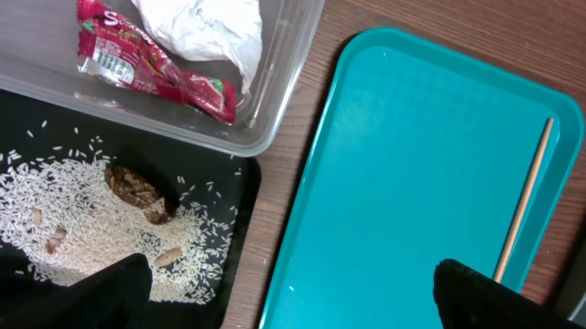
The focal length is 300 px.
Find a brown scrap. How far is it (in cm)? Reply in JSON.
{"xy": [163, 260], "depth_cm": 29.4}
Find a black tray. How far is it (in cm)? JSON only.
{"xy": [163, 158], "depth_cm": 27.9}
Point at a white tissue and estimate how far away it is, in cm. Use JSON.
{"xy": [208, 30], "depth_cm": 24.0}
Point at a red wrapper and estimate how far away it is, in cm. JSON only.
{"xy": [131, 63], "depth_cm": 24.3}
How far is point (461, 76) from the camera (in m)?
0.32
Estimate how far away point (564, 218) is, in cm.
37.5
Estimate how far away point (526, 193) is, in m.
0.35
